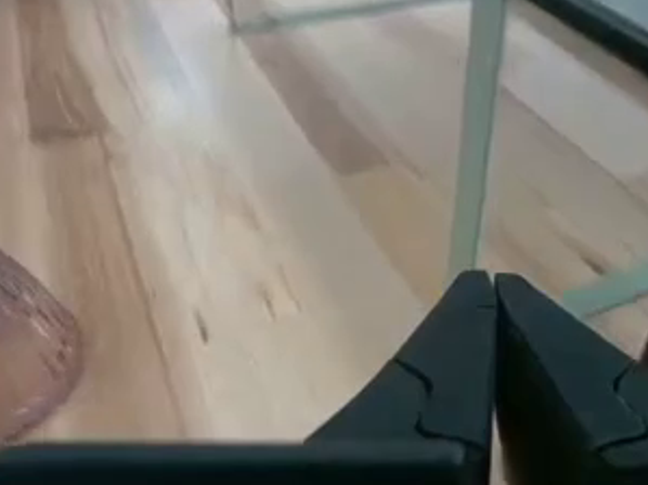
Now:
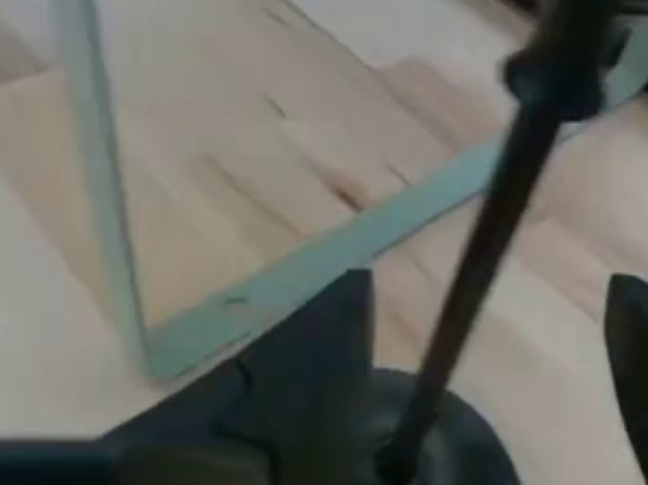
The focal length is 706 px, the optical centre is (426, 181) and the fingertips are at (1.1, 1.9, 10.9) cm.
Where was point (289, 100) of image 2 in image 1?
[552, 195]
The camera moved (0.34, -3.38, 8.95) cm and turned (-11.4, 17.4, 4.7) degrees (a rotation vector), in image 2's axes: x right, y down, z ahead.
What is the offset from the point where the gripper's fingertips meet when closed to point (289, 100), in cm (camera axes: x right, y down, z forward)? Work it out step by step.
Match in image 1: (552, 195)
Lens distortion: small
Corrected for the turn = (552, 195) rotated by (11.4, -17.4, -4.7) degrees = (330, 51)
Disparity in y = 51 − 100 = -49 px
Pixels from centre = 51 − 181 = -130 px
Depth = (focal length × move down − pixels from centre × move ahead) ÷ disparity = (706 × (-3.38) − (-130) × 8.95) ÷ (-49) = (-2386.28 − (-1163.5)) ÷ (-49) = -1222.78 ÷ (-49) = 25.0 cm
Right of the camera = (x − centre x) × depth ÷ focal length = (289 − 426) × 25.0 ÷ 706 = -4.9 cm
Down from the camera = (y − centre y) × depth ÷ focal length = (100 − 181) × 25.0 ÷ 706 = -2.9 cm
Offset = (right, down, depth) − fingertips = (-4.9, -2.9, 25.0) − (1.1, 1.9, 10.9) = (-6.0, -4.8, 14.1) cm
Between the fingers? no
